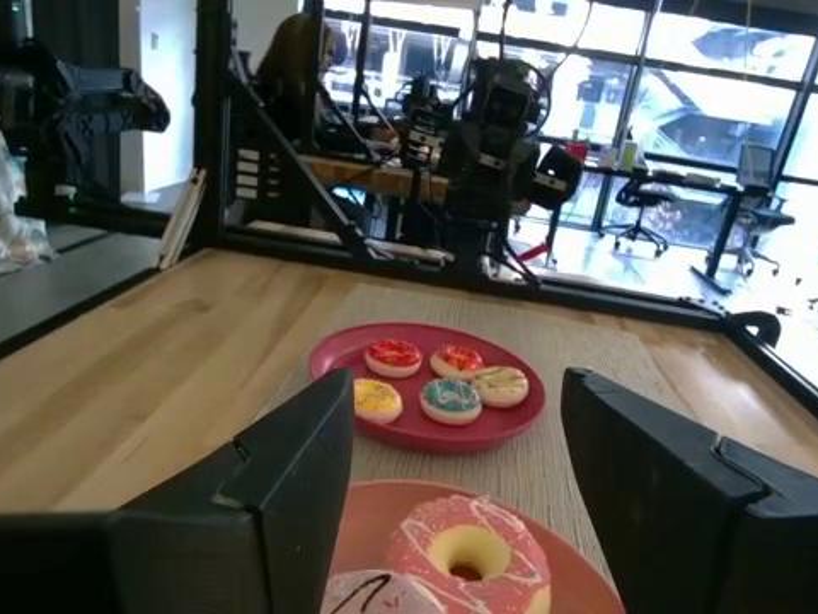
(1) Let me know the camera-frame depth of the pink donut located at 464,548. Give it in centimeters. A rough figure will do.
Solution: Close to 28 centimeters.
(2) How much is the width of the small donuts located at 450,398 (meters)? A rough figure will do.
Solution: Close to 0.05 meters.
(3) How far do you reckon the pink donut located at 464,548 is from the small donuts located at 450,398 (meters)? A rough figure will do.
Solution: Best guess: 0.17 meters.
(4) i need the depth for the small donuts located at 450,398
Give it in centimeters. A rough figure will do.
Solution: 44 centimeters from the camera.
